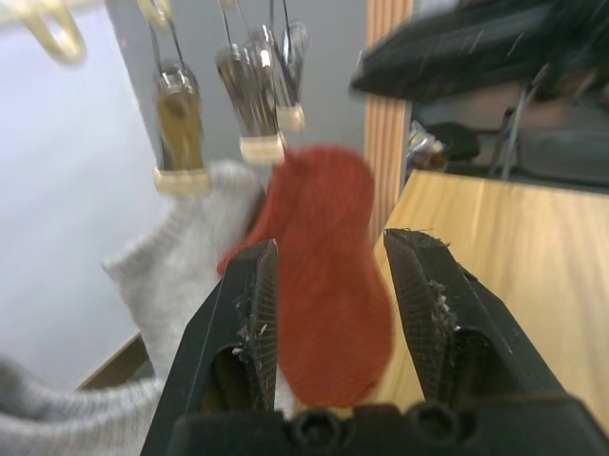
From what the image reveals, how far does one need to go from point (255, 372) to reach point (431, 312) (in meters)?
0.034

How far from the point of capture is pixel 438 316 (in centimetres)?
6.8

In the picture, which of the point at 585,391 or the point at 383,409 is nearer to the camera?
the point at 383,409

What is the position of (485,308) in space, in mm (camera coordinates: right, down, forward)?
(33, 15, 68)

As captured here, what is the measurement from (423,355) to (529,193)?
0.481 meters

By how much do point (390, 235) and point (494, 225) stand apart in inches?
14.51

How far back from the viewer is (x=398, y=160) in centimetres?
45.7

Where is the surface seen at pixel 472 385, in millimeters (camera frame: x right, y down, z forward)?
(30, 29, 68)

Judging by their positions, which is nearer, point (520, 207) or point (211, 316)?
point (211, 316)

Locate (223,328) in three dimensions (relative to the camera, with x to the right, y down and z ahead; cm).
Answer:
(-1.5, 1.8, 6.8)

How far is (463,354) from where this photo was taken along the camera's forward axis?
6.6 centimetres

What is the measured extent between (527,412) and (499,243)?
38.5 centimetres

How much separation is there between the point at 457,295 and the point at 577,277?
358mm

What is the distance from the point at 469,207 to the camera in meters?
0.458

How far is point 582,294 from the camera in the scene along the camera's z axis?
1.090 ft

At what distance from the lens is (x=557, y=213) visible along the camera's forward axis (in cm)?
43.4

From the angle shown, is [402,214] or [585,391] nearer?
[585,391]

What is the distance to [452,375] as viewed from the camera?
68mm

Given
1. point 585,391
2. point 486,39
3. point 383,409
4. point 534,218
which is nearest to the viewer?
point 383,409

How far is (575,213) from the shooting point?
432mm

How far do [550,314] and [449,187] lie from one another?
0.226 metres

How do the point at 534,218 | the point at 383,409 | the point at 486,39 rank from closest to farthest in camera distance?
the point at 383,409 → the point at 486,39 → the point at 534,218

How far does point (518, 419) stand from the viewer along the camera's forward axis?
0.169ft
